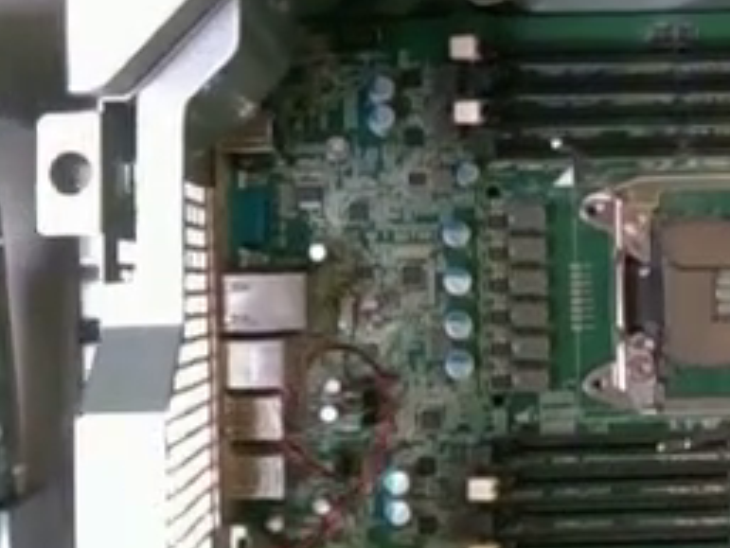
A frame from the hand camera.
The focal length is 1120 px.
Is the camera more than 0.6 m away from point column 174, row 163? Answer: no
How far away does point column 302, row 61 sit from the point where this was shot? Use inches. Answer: about 14.3 in
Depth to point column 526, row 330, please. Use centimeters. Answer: about 35.5 cm
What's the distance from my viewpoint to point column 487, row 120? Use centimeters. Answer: about 34.9 cm
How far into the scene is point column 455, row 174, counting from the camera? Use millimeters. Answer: about 357 mm
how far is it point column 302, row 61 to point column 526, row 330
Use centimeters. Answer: about 11.3 cm
